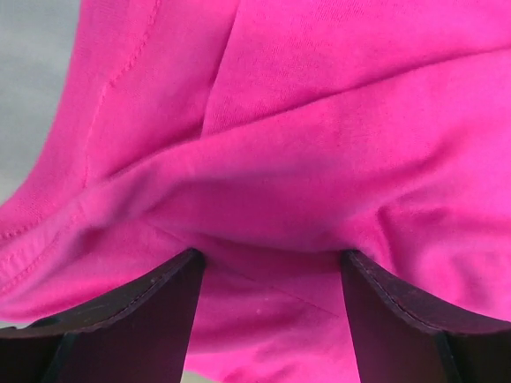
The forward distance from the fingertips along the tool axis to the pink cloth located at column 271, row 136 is 2 cm.
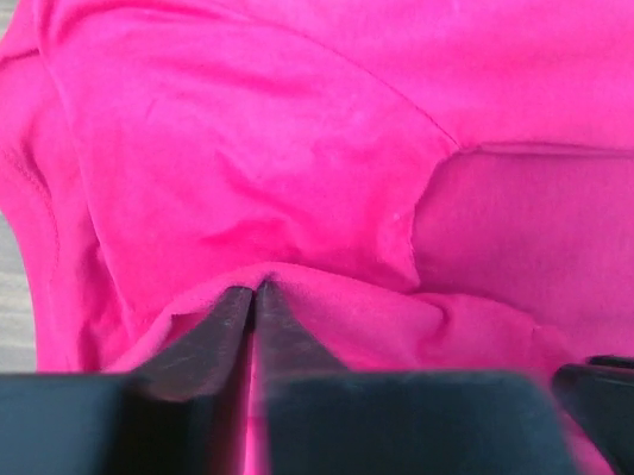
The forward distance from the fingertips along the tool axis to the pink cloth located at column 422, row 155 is 8 cm.
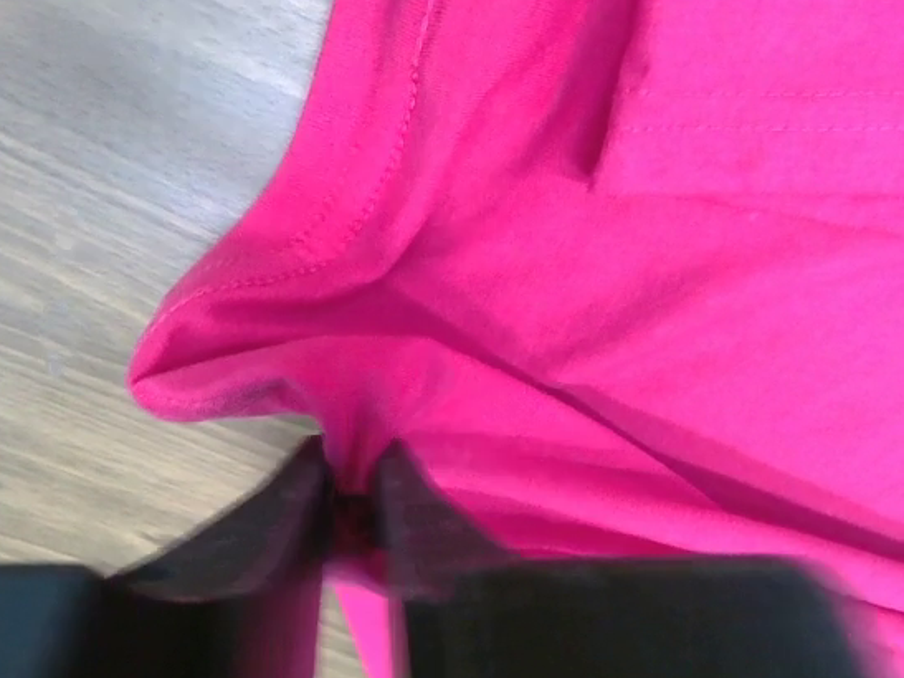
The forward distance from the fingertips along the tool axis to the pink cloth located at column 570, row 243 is 4 cm.
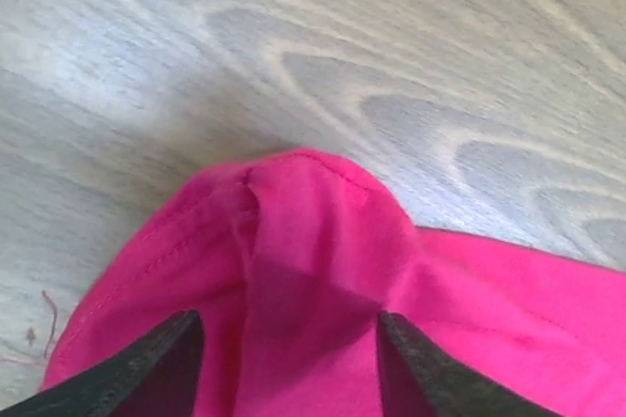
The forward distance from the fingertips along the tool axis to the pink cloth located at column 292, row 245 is 2 cm.
